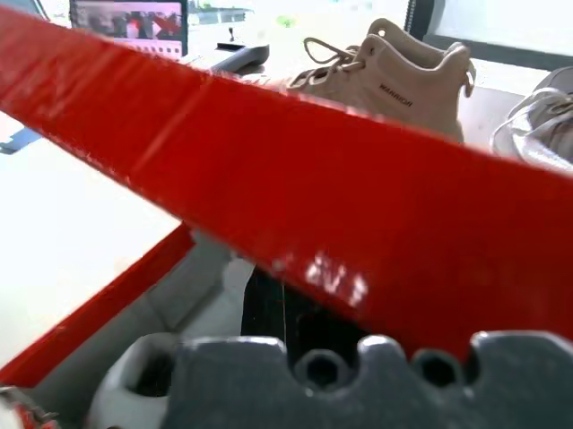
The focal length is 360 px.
A string stretched from the surface at (134, 98) to the surface at (17, 358) would measure 15.3 centimeters.
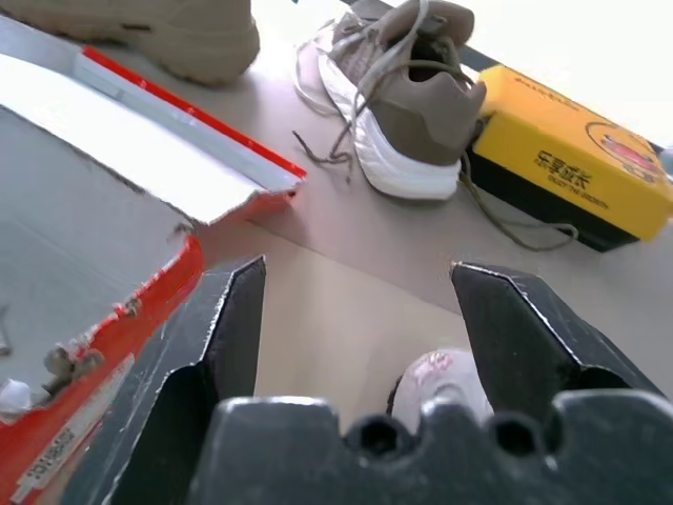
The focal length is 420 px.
A string stretched from the surface at (537, 218) to the surface at (476, 224) would measure 6.6 centimeters.
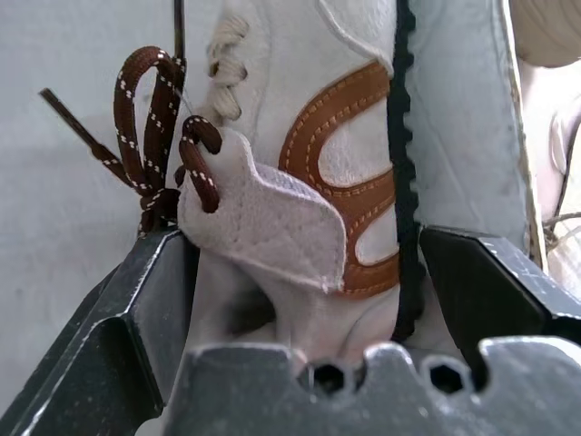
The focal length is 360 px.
A string stretched from the surface at (169, 79) to the surface at (487, 198) would measure 9.2 centimeters.
